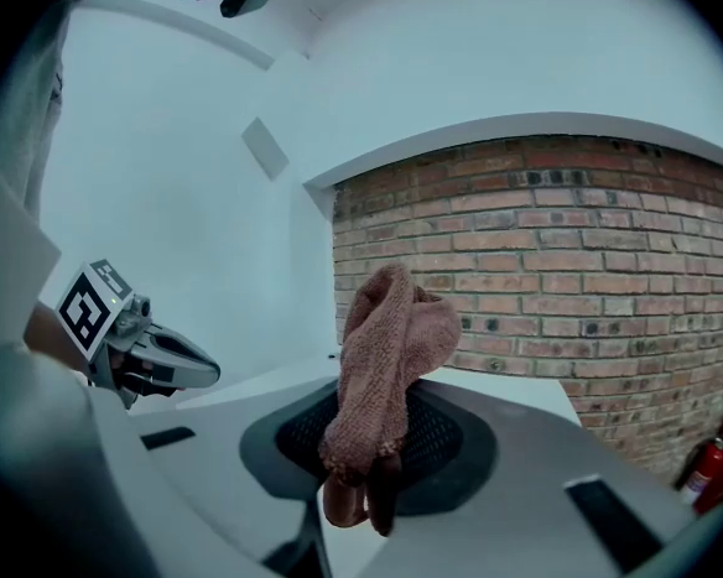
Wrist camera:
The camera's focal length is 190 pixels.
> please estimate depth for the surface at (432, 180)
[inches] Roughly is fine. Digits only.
21
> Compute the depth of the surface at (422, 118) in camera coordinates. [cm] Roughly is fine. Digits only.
39
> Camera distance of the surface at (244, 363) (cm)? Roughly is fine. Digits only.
54
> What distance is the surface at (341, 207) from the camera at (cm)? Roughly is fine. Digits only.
76
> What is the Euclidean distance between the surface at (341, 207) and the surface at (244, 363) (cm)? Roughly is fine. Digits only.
70
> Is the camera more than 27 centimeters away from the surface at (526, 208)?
yes
